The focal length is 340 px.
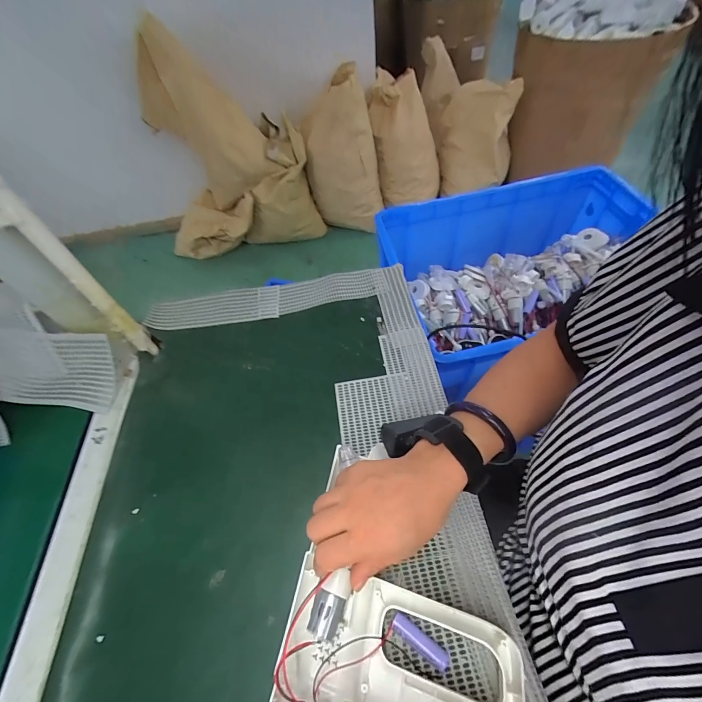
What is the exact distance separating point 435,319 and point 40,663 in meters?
0.663

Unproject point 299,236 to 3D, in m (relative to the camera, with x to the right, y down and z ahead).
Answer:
(-0.264, -0.584, 1.729)

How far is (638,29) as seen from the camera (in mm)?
1148

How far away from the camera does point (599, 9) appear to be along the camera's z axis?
1.141 m

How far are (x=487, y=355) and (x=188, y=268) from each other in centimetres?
180.1

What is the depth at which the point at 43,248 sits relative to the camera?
35.2 cm

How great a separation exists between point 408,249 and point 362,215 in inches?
37.75

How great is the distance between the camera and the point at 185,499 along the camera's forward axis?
0.379 metres

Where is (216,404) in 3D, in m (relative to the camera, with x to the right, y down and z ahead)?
(-0.178, 0.070, 0.447)

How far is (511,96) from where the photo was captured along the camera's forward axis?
50.58 inches

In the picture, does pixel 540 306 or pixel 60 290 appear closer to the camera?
pixel 60 290

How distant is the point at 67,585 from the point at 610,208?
3.454 ft

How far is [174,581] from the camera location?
13.01 inches

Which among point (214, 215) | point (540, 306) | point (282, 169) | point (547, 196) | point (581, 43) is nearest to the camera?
point (540, 306)

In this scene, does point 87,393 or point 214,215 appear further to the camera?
point 214,215

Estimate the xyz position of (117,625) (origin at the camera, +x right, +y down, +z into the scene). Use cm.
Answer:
(-21.3, 25.1, 31.0)

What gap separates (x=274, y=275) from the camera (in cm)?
183.2

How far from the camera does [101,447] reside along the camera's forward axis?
41.0cm

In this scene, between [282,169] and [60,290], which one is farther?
[282,169]

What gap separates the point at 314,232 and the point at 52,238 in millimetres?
1498

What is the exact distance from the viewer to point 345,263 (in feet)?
5.966

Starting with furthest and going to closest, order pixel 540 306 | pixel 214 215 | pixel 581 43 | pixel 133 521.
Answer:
pixel 214 215 > pixel 581 43 > pixel 540 306 > pixel 133 521

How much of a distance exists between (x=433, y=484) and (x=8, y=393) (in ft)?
1.803
